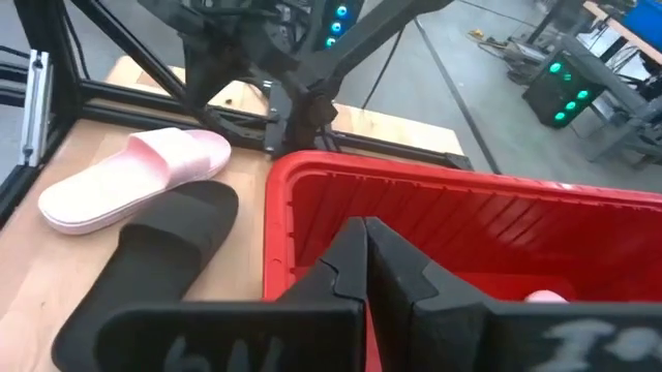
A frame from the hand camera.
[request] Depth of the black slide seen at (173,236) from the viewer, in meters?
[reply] 0.378 meters
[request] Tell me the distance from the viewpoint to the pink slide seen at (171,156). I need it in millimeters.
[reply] 452 millimeters
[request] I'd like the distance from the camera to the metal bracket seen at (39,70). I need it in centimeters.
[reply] 43.6 centimeters
